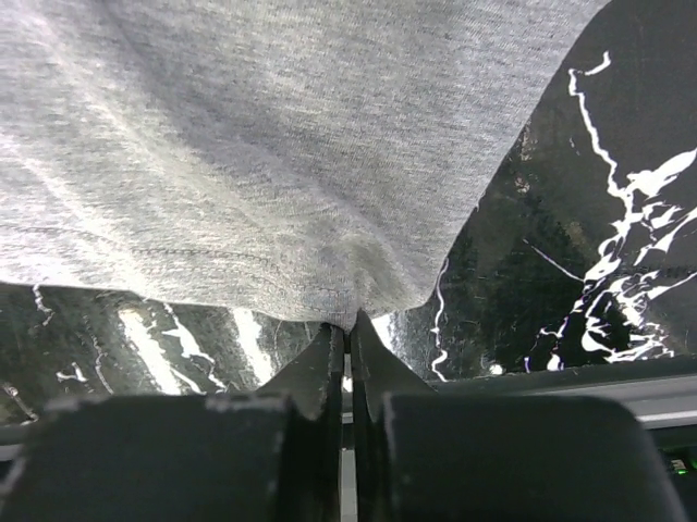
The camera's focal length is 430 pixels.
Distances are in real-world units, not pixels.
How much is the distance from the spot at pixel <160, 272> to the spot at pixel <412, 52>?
9.6cm
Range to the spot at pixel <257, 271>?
13.5cm
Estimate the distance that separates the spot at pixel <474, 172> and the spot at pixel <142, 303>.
11.8cm
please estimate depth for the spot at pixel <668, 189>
13.1cm
